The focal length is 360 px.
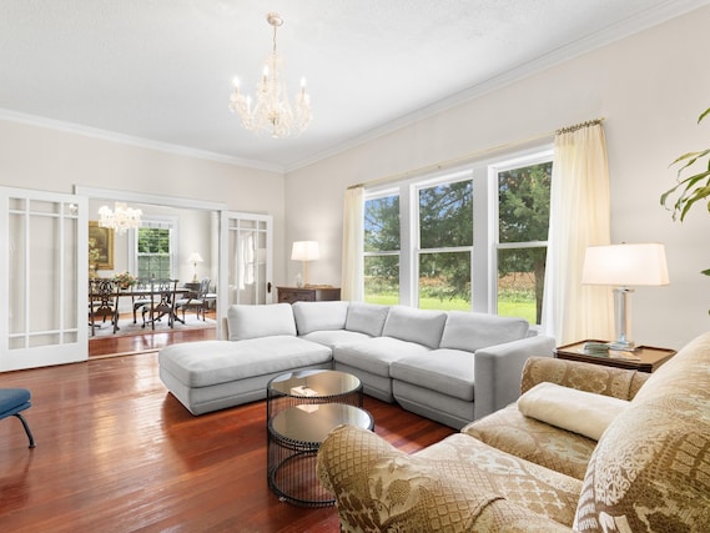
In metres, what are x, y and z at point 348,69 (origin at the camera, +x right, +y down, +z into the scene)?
(-0.06, -1.79, 3.29)

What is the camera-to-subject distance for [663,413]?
70cm

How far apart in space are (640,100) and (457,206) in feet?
5.72

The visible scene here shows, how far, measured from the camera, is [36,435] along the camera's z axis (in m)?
2.55

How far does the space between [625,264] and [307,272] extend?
14.4 ft

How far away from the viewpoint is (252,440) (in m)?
2.52

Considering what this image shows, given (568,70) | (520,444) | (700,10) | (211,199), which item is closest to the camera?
(520,444)

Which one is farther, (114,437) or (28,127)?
(28,127)

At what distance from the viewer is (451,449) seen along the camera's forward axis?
1464 millimetres

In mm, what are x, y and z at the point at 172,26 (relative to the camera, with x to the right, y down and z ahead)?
(-1354, -1777, 2665)

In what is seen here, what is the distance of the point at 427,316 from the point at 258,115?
2.36 metres

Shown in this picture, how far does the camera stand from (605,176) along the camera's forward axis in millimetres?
2790

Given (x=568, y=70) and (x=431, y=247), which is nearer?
(x=568, y=70)

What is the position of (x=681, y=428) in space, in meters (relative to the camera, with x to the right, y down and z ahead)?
(0.56, 0.28, 0.64)

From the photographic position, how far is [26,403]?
2373mm

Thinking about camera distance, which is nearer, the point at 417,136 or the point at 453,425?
the point at 453,425

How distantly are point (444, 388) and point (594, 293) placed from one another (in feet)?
4.52

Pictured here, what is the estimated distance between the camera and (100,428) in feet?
8.72

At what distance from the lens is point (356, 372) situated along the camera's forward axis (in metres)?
3.40

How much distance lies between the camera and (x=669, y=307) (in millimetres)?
2564

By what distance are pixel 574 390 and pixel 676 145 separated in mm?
1962

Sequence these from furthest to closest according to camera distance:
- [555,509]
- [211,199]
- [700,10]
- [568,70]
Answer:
1. [211,199]
2. [568,70]
3. [700,10]
4. [555,509]

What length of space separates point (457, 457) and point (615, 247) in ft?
5.69
